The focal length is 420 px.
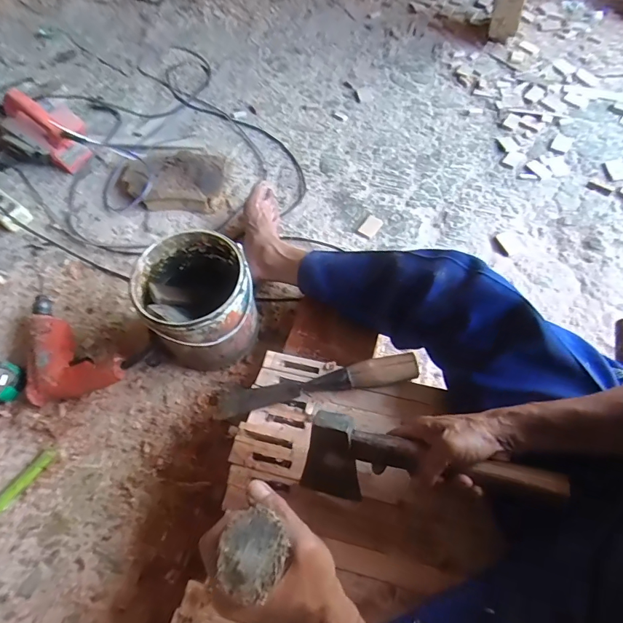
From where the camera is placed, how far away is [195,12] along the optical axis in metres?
1.350

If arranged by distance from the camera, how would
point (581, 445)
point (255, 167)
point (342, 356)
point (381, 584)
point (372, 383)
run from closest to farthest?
point (581, 445)
point (381, 584)
point (372, 383)
point (342, 356)
point (255, 167)

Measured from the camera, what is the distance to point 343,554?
1.660 feet

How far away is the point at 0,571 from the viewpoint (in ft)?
2.036

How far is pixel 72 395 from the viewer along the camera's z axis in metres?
0.722

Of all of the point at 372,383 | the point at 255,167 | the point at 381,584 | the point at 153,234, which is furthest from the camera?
the point at 255,167

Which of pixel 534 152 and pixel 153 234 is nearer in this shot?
pixel 153 234

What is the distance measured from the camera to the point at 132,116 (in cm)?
112.7

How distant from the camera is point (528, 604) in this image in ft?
1.286

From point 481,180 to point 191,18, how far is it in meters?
1.057

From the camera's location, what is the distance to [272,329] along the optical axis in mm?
819

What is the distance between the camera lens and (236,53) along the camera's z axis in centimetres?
127.4

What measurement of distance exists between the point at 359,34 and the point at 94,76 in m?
0.817

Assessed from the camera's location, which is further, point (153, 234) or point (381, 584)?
point (153, 234)

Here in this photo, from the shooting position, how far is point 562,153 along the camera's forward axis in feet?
3.448

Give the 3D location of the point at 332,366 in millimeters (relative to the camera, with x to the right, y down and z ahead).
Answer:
(32, 82, 623)

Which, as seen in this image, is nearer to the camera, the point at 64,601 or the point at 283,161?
the point at 64,601

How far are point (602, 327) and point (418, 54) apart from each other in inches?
37.67

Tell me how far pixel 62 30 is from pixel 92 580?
1563 millimetres

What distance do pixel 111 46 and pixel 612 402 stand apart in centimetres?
156.1

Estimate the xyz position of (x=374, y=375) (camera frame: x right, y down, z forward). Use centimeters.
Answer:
(8.8, 8.9, 58.6)

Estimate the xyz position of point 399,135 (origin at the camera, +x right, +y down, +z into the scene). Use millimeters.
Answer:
(229, -460, 1095)

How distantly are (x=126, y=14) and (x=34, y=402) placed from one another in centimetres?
130.2
